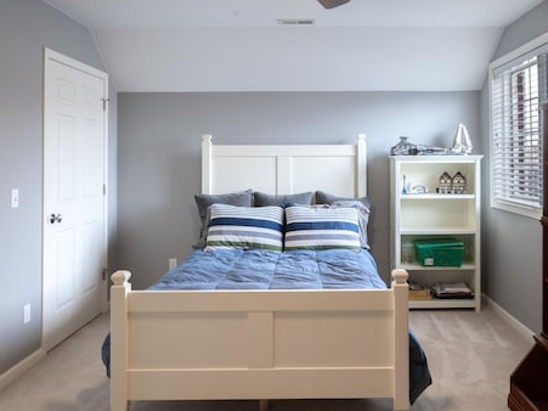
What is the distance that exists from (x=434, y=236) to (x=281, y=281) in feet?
7.36

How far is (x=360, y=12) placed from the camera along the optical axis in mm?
3797

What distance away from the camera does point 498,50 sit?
4.25 metres

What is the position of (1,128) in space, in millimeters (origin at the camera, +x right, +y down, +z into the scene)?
(-1535, -436, 3149)

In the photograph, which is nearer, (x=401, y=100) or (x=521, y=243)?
(x=521, y=243)

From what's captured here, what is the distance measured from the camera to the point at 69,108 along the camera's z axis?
3948mm

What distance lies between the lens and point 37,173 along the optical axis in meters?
3.52

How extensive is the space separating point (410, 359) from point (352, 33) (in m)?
2.75

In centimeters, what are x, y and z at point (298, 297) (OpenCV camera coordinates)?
(11, 42, 246)

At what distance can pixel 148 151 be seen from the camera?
190 inches

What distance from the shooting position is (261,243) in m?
3.90

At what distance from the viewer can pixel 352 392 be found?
2466 mm

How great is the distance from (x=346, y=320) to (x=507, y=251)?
217 cm

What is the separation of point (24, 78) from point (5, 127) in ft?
1.22

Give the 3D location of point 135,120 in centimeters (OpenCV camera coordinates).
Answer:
(-121, -74, 483)

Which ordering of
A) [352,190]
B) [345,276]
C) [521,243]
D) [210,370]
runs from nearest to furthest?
[210,370], [345,276], [521,243], [352,190]

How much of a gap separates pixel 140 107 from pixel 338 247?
2230mm

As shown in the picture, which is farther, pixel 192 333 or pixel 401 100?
pixel 401 100

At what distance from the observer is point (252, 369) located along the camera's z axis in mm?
2495

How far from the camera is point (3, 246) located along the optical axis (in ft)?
10.3

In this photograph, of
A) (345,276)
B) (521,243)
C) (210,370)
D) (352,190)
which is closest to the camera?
(210,370)

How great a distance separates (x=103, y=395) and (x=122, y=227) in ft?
7.08

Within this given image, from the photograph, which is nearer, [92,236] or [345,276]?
[345,276]
